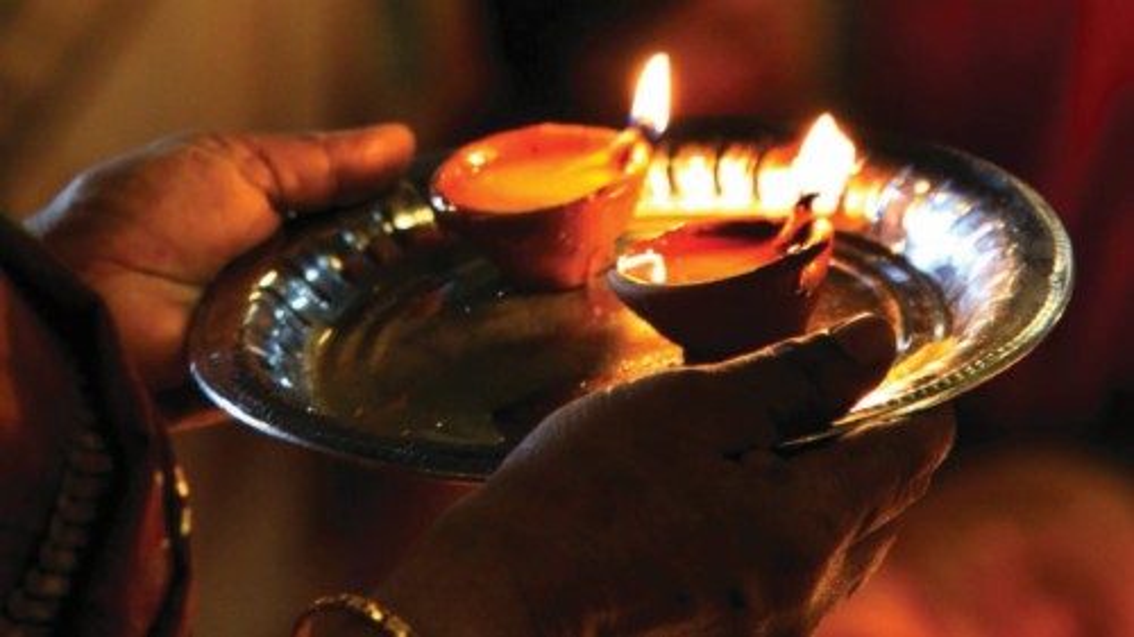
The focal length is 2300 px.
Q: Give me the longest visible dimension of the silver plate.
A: In the real world, the longest dimension of the silver plate is about 24.5 cm.
